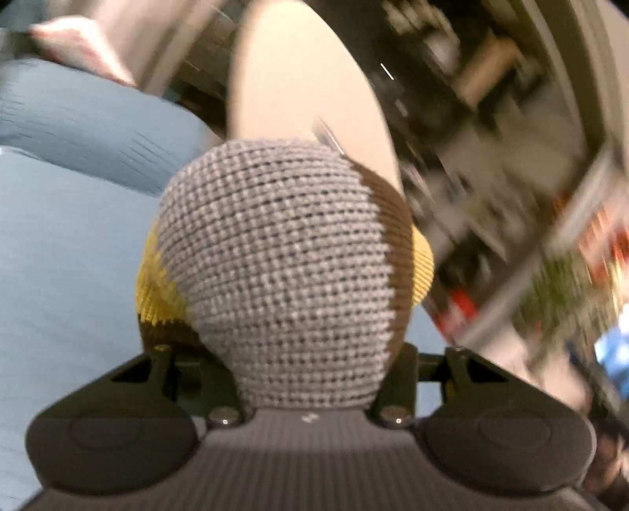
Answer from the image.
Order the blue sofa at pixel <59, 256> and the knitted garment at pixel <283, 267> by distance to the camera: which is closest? knitted garment
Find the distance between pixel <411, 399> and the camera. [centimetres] 7.0
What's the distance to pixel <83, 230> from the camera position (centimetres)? 30.3
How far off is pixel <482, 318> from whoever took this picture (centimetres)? 252.7
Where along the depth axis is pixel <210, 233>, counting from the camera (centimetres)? 7.3
